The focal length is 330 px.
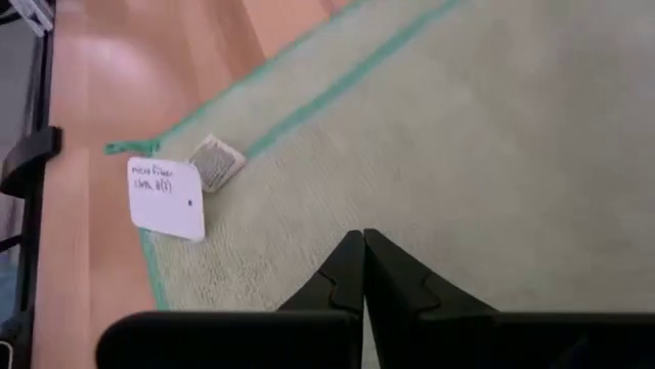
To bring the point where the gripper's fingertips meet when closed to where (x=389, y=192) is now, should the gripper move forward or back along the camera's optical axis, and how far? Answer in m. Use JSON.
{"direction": "forward", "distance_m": 0.023}

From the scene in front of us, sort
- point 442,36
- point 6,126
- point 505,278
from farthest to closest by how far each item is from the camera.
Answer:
1. point 6,126
2. point 442,36
3. point 505,278

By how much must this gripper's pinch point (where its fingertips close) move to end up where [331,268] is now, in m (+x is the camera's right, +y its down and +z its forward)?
(-0.010, 0.000, -0.033)

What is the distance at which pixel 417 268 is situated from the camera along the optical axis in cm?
7.6

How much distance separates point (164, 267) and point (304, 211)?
79 mm

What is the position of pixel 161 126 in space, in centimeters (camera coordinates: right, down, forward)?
(-10.3, -3.7, 20.3)

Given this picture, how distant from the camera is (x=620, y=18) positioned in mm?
122

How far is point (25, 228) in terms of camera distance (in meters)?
0.222

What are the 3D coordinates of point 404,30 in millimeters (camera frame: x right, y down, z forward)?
(36, -74, 157)

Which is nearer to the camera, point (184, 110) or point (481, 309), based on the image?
point (481, 309)

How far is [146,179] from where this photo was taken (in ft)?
0.528

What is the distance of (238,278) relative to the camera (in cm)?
14.5

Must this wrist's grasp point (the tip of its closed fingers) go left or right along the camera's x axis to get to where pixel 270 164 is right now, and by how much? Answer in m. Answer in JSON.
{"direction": "left", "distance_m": 0.039}

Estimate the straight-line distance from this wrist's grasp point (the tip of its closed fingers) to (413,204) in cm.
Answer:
3.1

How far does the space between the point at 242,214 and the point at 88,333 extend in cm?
10.4

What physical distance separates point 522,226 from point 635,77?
0.065m

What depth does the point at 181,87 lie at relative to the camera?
208 millimetres

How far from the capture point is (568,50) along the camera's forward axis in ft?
0.409

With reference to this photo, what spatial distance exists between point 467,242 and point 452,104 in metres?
0.057

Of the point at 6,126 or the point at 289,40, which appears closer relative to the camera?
the point at 289,40

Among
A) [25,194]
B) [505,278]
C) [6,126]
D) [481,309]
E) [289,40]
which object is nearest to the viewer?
[481,309]

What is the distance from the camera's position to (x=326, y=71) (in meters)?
0.167

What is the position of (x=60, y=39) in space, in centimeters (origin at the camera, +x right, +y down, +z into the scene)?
(-24.9, -13.6, 30.4)

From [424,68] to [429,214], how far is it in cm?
6.7

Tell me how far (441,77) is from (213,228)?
0.126m

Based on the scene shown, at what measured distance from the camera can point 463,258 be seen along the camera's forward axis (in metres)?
0.114

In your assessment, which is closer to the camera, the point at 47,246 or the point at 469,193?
the point at 469,193
